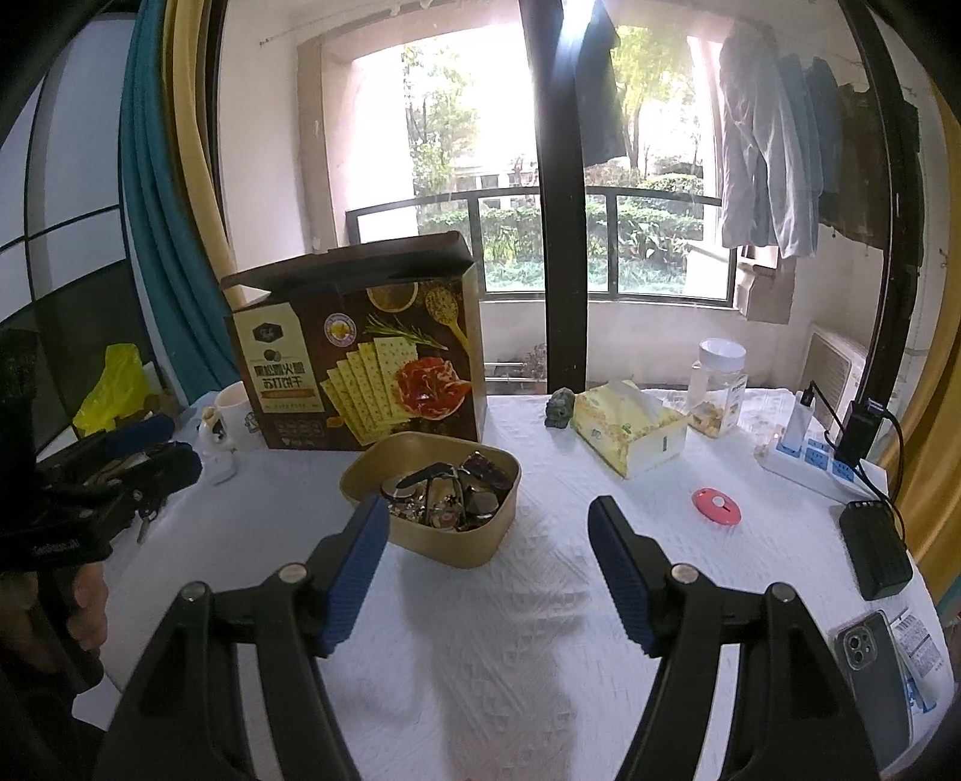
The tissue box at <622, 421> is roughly 0.087 m across.
